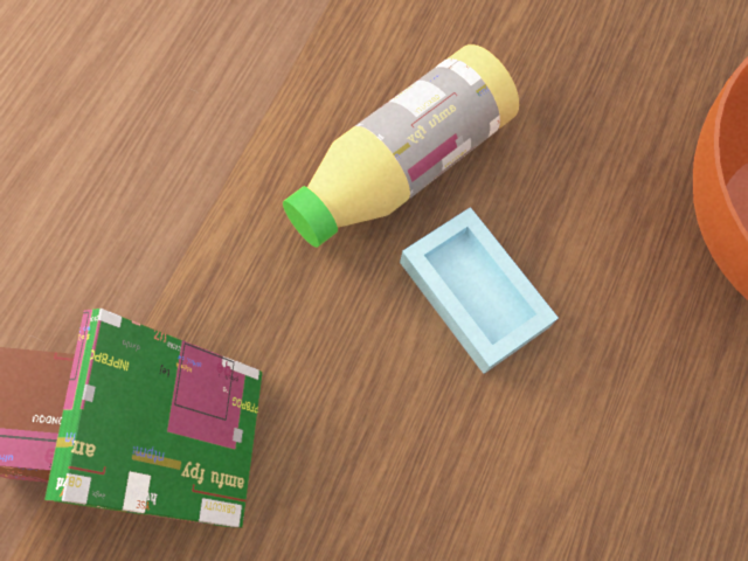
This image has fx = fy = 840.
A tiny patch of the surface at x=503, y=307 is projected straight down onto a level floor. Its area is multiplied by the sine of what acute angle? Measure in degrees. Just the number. 90
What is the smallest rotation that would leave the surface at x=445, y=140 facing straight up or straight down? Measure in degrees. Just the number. 46
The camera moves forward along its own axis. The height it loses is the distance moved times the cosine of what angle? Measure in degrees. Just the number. 20
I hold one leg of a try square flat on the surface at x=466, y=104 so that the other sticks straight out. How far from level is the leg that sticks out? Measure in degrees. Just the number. 65
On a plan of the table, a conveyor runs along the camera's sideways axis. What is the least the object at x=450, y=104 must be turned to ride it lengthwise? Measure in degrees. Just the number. 41
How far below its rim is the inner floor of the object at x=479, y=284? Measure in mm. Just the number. 9
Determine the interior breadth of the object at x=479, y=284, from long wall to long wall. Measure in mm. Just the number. 30
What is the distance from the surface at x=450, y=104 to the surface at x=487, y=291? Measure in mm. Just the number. 102
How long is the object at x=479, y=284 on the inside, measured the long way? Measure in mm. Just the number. 60
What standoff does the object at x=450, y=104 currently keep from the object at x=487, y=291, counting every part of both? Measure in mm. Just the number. 21
